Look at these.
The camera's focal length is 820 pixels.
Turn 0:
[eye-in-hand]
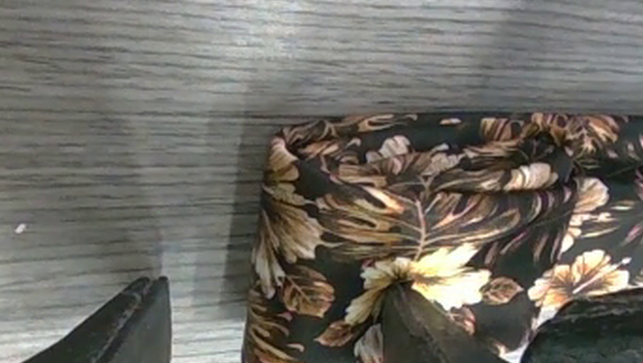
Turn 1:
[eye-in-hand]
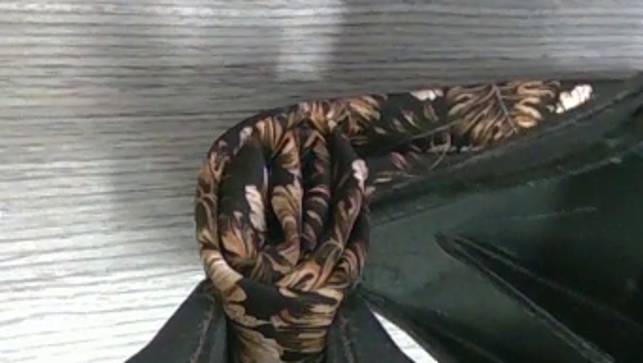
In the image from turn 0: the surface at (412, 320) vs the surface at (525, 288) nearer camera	The surface at (412, 320).
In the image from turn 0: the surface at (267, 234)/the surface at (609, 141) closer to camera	The surface at (267, 234).
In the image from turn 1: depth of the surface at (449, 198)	14.6 cm.
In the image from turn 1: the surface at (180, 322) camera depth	11.7 cm.
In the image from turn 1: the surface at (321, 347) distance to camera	12.4 cm.
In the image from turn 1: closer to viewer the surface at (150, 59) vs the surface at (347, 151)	The surface at (347, 151).
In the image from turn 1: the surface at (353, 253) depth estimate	12.6 cm.
